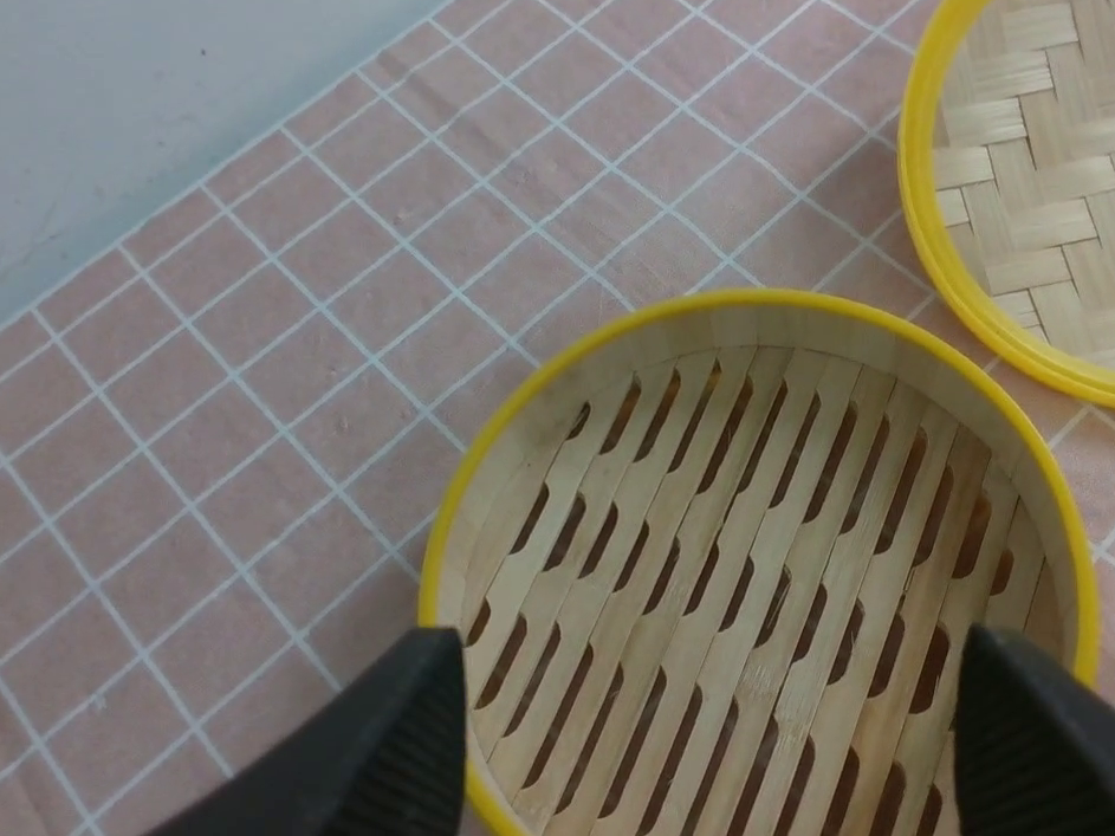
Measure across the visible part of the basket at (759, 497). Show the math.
True size ≈ 21.8 cm
Edge pixels: (425, 564), (1089, 560)
Apparent size = sqrt((1089 - 425)^2 + (564 - 560)^2) = 664 px
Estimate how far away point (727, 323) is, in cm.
40.5
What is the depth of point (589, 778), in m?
0.36
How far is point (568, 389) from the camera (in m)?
0.41
